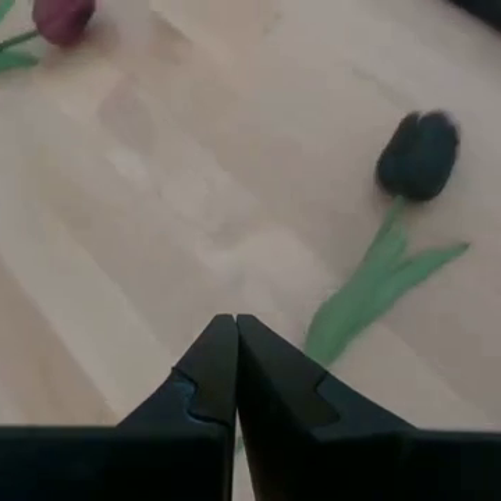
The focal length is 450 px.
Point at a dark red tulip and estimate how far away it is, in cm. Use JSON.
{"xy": [59, 21], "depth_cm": 29.4}
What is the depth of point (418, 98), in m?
0.25
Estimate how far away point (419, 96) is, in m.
0.25
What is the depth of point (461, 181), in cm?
23.2
